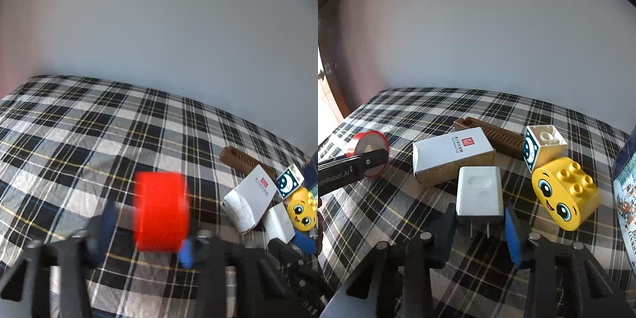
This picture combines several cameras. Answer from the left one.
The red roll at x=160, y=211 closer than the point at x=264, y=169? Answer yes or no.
Yes
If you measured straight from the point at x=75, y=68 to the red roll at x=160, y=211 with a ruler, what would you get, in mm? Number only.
342
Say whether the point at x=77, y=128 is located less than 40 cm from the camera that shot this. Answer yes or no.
Yes
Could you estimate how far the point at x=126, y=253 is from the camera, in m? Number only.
0.104
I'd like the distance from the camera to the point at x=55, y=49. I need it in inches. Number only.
9.1
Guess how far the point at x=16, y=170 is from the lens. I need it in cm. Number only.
11.8
